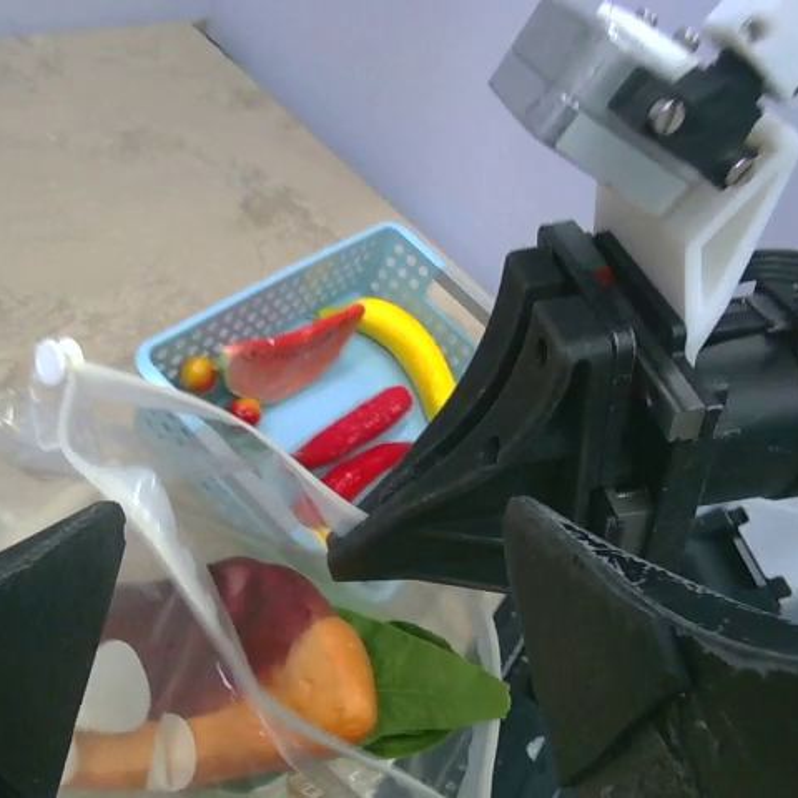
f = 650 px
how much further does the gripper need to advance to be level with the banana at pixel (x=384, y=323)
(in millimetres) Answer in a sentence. Moving straight along its axis, the tool tip reaches the level of the banana at pixel (x=384, y=323) after 358 mm.
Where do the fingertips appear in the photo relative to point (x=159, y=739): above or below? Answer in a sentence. The fingertips appear above point (x=159, y=739) in the photo.
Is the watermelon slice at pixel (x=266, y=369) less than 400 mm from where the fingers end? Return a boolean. true
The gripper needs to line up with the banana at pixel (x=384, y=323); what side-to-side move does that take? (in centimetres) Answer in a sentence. The left/right displacement of the banana at pixel (x=384, y=323) relative to the tool tip is 4.4 cm to the right.
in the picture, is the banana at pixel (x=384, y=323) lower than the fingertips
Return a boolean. False.
